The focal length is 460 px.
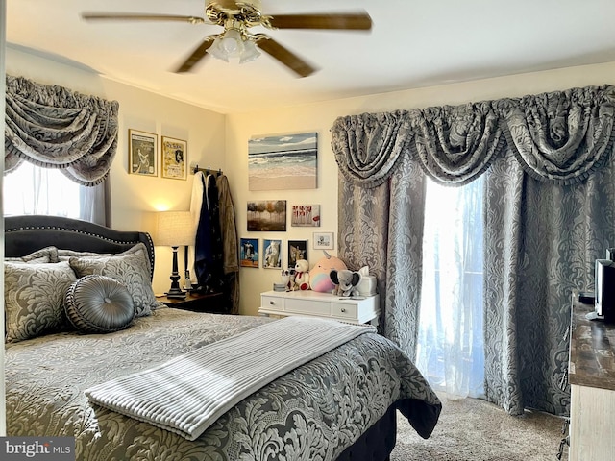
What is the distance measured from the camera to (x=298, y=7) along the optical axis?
2.29 m

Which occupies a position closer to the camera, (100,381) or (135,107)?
(100,381)

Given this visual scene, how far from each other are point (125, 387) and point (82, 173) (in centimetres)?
216

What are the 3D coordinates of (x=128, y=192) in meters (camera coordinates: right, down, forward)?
(-1.46, -0.31, 3.71)

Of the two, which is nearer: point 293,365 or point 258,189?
point 293,365

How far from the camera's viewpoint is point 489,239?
345 centimetres

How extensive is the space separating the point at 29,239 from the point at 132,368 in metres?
1.51

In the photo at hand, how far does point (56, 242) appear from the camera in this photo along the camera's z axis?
10.0ft

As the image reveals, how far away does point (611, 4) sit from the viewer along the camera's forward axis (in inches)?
88.8

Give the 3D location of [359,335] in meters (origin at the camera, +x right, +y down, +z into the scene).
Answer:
(0.28, 0.56, 2.42)

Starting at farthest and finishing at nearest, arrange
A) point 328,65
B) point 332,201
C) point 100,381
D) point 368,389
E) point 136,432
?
point 332,201 > point 328,65 > point 368,389 > point 100,381 > point 136,432

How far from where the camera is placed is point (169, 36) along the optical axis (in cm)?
269

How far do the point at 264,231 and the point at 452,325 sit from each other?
76.7 inches

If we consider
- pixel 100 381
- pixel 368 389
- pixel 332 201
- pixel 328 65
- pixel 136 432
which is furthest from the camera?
pixel 332 201

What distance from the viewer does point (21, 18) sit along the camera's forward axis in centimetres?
246

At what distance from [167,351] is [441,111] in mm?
2674

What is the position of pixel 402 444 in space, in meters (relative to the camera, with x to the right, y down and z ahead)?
(0.59, 1.33, 2.84)

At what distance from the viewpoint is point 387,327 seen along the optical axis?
12.4 ft

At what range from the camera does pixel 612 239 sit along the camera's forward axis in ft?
10.1

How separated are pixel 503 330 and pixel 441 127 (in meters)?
1.61

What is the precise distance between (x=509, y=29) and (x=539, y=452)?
2480 mm

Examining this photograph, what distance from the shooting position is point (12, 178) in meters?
3.00

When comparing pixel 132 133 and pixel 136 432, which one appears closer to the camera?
pixel 136 432
